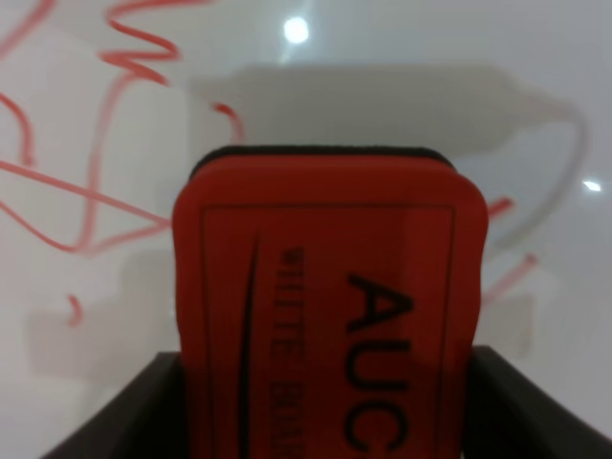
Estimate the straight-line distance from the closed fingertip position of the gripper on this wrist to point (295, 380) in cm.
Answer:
1.0

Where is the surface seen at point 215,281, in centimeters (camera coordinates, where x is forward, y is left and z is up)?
(10.6, 1.7, -0.9)

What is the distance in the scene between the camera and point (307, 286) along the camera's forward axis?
107mm

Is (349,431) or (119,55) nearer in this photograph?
(349,431)

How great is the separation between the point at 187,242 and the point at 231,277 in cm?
1.0

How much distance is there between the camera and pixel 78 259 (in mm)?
204

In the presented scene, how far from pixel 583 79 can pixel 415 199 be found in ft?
0.417

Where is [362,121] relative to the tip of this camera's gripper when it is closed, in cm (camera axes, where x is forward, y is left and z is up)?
(7.6, -1.6, 6.7)

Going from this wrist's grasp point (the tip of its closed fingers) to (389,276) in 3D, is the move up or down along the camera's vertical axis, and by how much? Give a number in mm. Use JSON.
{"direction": "up", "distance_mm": 21}

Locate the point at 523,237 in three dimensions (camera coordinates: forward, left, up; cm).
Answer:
(21.0, -7.7, -0.2)

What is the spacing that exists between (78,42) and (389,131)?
10.4 centimetres

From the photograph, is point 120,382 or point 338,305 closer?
point 338,305

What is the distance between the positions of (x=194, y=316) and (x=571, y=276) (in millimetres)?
159

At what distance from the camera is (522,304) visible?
0.217 m

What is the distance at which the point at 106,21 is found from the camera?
0.184m

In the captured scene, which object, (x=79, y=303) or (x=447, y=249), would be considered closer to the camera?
(x=447, y=249)

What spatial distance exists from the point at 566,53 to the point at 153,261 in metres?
0.157

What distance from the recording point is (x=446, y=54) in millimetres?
192

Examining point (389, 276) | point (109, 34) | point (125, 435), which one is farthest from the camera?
point (109, 34)

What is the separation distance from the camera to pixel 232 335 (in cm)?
10.9

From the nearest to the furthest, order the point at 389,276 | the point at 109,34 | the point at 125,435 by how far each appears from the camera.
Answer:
the point at 125,435 < the point at 389,276 < the point at 109,34

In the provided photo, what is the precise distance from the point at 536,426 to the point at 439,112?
129 millimetres

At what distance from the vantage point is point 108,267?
206 mm

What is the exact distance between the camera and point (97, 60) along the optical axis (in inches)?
7.35

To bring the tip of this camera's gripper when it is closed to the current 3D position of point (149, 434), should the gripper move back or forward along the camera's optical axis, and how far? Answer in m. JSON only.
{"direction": "back", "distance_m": 0.027}

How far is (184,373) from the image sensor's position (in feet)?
0.364

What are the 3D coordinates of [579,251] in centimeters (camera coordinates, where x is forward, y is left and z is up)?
(21.3, -9.8, -0.7)
